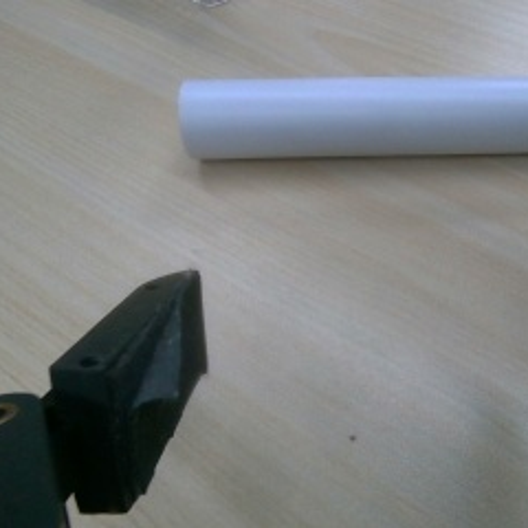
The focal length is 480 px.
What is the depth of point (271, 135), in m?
0.155
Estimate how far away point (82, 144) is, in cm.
17.6
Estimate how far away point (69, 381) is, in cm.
6.1
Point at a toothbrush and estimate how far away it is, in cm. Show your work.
Location: (379, 115)
Edge pixels: (491, 80), (492, 152)
Span in the image = sqrt((492 - 491)^2 + (152 - 80)^2) = 72 px
True span ≈ 2.3 cm
Distance from the camera = focal length * true span / span in the image = 480 * 2.3 / 72 = 15.3 cm
